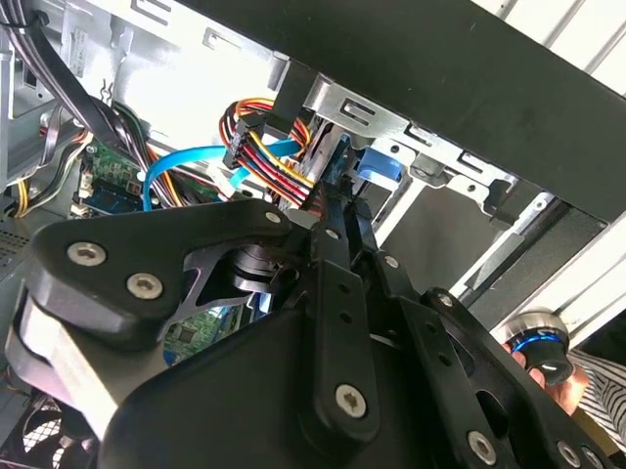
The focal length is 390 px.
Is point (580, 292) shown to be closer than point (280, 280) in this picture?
No

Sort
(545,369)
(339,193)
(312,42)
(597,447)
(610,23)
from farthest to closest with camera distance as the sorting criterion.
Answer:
(545,369)
(610,23)
(339,193)
(312,42)
(597,447)

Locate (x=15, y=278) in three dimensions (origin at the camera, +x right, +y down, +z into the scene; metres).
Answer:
(-0.230, 0.036, 0.298)

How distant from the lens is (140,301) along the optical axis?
0.221 ft

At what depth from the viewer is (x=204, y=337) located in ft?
1.39

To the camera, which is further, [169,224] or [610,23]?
[610,23]

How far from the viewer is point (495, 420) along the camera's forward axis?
9.4 cm

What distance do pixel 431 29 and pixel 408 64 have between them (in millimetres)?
11

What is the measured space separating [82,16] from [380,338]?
0.772 ft

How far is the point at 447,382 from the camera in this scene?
0.08m

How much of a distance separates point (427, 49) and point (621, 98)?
0.208 feet

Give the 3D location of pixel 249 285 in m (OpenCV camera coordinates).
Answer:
(-0.017, 0.015, 0.107)

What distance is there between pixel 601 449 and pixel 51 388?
4.52 inches

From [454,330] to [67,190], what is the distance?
0.34 meters

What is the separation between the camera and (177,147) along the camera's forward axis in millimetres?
318

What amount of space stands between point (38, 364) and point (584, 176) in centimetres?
16.4

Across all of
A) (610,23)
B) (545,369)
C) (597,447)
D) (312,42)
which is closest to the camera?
(597,447)

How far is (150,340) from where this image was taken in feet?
0.23

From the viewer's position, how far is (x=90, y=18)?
0.696 feet

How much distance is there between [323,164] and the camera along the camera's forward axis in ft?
0.53

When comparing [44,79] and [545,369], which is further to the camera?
[545,369]

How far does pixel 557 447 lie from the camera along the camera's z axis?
7.7 centimetres

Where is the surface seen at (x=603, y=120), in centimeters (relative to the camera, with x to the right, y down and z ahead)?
(9.3, -3.6, 12.1)
